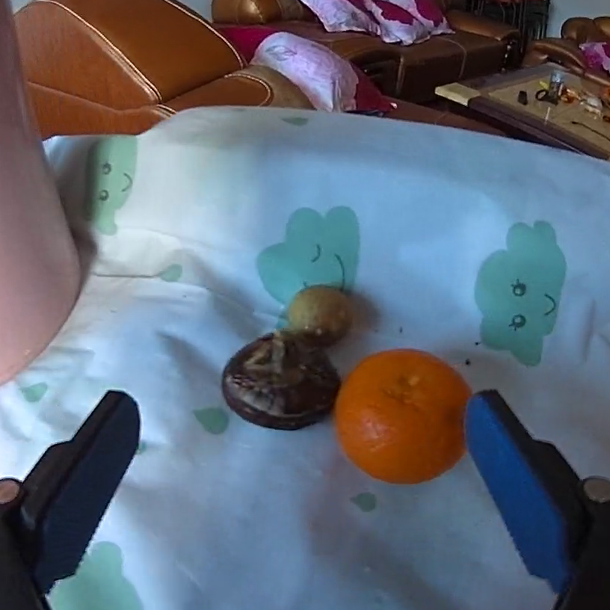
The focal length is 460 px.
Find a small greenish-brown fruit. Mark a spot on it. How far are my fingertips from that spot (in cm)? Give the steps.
Where the fingertips would meet: pixel (299, 392), depth ~ 13.1 cm
Small greenish-brown fruit: pixel (320, 313), depth ~ 17.9 cm
Forward = object depth - fingertip depth = 17.9 - 13.1 = 4.8 cm
Right of the fingertips ~ 0.8 cm
Down from the fingertips ~ -1.9 cm
Straight-line distance = sqrt(forward**2 + right**2 + down**2) = sqrt(4.8**2 + 0.8**2 + (-1.9)**2) = 5.2 cm
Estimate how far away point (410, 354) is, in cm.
14.7
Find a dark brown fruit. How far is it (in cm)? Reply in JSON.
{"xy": [281, 379], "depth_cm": 15.3}
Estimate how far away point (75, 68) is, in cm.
94.1
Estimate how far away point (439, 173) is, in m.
0.195
